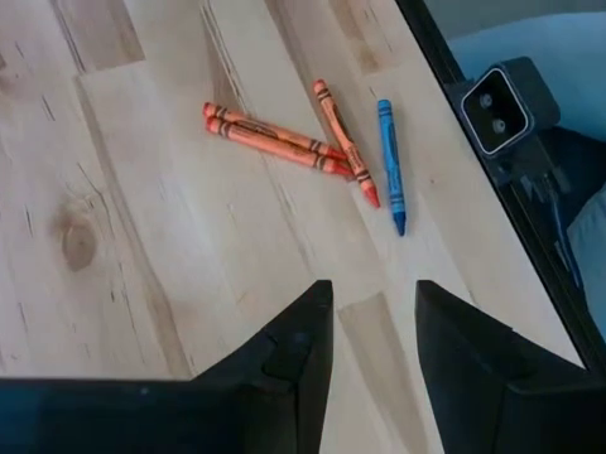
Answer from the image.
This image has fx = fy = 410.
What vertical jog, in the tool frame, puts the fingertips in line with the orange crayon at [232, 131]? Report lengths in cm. up 3 cm
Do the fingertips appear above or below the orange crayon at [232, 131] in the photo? below
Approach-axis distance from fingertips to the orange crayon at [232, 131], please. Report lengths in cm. 16 cm
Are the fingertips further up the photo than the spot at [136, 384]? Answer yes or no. yes
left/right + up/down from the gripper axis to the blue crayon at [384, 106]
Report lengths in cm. right 2 cm; up 4 cm
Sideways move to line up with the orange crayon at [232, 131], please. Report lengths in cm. left 8 cm
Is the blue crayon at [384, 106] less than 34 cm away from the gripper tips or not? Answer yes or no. yes
